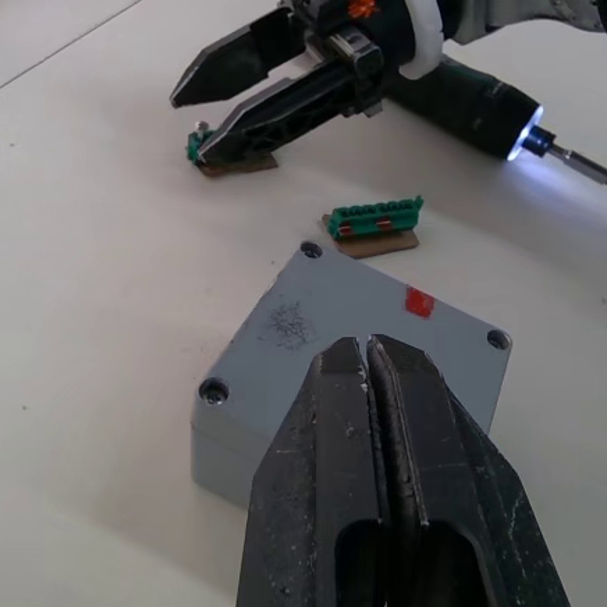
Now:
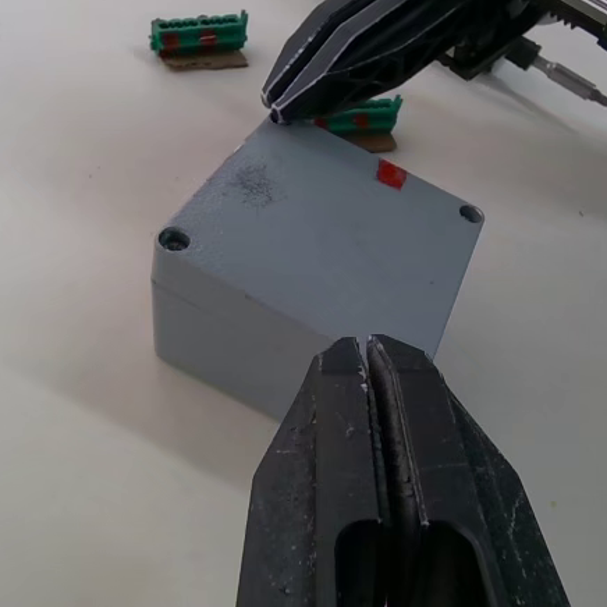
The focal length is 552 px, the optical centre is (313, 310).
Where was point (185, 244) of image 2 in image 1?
[225, 394]
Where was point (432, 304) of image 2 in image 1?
hidden
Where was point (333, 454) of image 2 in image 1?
on the gripper
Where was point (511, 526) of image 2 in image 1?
on the gripper
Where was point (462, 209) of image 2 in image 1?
[490, 334]
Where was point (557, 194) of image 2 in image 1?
[579, 283]
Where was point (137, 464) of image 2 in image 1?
[179, 601]
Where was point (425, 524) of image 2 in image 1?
on the gripper
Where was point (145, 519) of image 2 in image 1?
out of view
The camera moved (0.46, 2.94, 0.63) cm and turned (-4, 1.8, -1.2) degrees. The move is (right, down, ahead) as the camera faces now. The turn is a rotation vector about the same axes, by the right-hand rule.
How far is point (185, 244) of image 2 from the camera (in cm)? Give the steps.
Match in image 1: (225, 394)
Lens distortion: small
With the camera's turn undone = (225, 394) rotated by (4, -1.8, 1.2) degrees = (207, 353)
Shift in y = 353 - 244 = 109 px
Pixels from centre = 353 - 310 = 43 px
Depth = (focal length * move down - pixels from centre * move ahead) / shift = (552 * 2.94 - 43 * 0.63) / 109 = (1622.88 - 27.09) / 109 = 1595.79 / 109 = 14.6 cm
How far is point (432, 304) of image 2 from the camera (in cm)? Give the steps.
Match in image 1: hidden, so can't triangulate
Estimated depth ≈ 14.6 cm
